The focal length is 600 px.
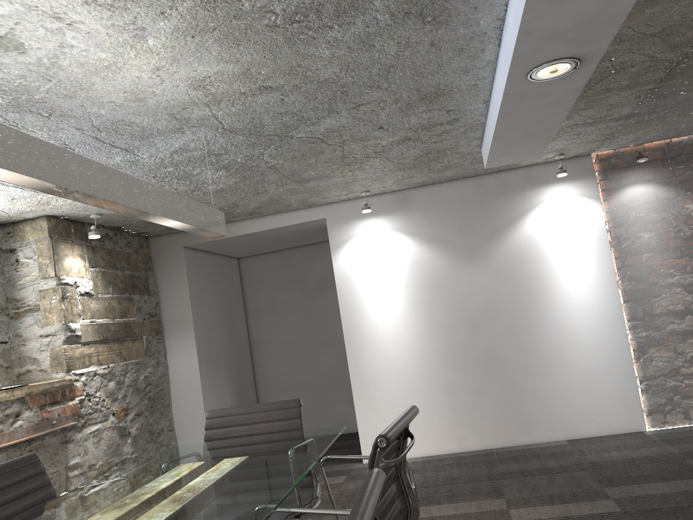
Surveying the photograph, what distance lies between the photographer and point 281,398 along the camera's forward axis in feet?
21.0

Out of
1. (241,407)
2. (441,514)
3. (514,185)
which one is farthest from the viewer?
(514,185)

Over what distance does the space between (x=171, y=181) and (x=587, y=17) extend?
2.52m

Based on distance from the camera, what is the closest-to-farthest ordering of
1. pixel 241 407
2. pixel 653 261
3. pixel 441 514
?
1. pixel 241 407
2. pixel 441 514
3. pixel 653 261

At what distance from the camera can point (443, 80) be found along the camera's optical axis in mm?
2685

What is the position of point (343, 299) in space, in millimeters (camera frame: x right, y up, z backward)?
(-25, -328, -4977)

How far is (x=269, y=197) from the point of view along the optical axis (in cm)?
447

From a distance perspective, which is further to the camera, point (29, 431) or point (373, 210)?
point (373, 210)

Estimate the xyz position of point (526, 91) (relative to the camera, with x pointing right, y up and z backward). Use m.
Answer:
(0.78, 0.73, -2.60)

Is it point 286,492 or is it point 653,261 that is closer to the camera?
point 286,492

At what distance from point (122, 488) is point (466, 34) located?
2052 mm

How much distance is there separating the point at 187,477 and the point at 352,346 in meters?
2.91

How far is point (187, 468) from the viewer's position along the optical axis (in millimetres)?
2235

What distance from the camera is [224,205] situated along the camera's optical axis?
4.51 meters

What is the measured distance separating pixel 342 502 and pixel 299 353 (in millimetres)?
2611

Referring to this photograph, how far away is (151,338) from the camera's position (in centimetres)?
500

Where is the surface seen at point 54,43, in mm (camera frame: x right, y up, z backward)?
(-913, 676, -1876)

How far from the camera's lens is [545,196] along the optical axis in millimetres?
4754

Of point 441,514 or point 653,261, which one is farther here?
point 653,261

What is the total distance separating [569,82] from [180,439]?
4185 mm

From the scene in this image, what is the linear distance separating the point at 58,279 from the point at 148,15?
2.66m

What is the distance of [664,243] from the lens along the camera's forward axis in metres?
3.50

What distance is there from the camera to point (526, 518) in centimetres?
312
